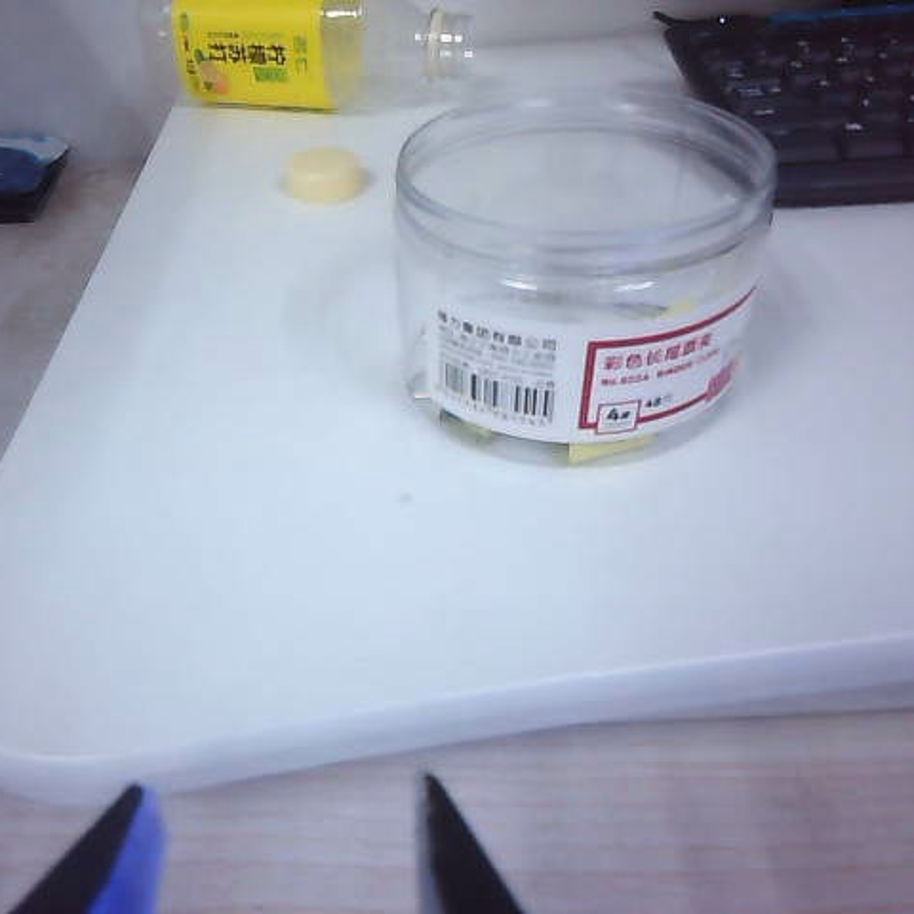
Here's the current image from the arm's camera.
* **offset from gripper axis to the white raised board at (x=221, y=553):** 3 cm left / 5 cm down
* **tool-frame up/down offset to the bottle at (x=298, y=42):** 5 cm up
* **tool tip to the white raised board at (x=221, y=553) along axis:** 12 cm
